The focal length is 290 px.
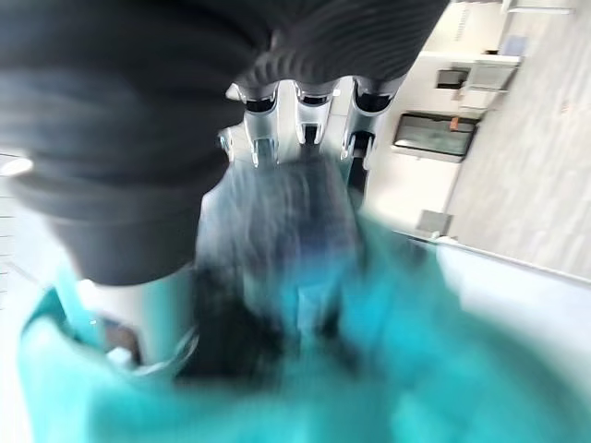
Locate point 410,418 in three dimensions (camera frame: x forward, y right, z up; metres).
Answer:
(0.103, 0.045, -0.064)

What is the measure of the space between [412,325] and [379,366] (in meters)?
0.019

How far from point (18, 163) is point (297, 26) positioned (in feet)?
0.265

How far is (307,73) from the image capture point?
106mm

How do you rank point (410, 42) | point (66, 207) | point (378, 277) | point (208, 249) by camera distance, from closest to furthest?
point (66, 207)
point (410, 42)
point (378, 277)
point (208, 249)

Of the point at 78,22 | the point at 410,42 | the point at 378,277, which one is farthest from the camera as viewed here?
the point at 378,277

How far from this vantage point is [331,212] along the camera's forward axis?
0.131 m

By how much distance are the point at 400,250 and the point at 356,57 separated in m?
0.073

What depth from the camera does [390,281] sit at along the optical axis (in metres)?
0.113

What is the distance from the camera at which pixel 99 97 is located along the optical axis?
0.159ft

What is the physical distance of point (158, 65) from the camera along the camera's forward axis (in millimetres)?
50

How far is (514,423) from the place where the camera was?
8.5 centimetres

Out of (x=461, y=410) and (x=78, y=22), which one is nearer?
(x=78, y=22)

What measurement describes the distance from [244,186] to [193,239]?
0.164ft

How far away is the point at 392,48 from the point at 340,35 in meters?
0.017

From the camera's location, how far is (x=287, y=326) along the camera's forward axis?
0.119 meters

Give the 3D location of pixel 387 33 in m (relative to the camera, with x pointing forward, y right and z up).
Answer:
(0.088, 0.032, 0.061)

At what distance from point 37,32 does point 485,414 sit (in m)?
0.143

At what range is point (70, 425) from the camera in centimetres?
11.6

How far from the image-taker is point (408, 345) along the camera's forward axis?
10.0 centimetres

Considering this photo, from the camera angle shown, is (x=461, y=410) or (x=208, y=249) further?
(x=208, y=249)

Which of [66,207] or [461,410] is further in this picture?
[461,410]

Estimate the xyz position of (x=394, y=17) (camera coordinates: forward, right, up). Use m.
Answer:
(0.083, 0.032, 0.062)
